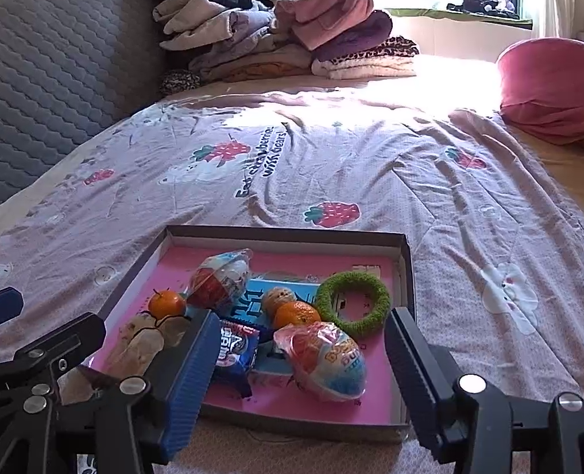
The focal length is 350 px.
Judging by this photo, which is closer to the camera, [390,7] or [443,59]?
[443,59]

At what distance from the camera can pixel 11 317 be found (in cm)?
16.7

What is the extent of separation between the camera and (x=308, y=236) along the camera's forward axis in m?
0.409

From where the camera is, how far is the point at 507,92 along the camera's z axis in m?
0.678

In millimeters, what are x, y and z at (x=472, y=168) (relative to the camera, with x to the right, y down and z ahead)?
(299, -113, 525)

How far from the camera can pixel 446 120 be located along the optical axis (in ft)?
2.217

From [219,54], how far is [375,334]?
1.236 m

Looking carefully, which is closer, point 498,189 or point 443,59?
point 498,189

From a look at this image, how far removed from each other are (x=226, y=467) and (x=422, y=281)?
26.7cm

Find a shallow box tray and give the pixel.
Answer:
(403, 276)

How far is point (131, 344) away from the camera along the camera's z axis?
0.275 m

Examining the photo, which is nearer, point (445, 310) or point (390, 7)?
point (445, 310)

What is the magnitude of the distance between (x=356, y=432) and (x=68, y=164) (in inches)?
33.70

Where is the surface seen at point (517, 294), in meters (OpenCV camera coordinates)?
(0.238, 0.063, 0.317)

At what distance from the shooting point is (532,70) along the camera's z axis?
596mm

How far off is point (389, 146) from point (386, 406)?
47.5cm

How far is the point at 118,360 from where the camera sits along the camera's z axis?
269 millimetres

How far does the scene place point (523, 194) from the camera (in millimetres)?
454
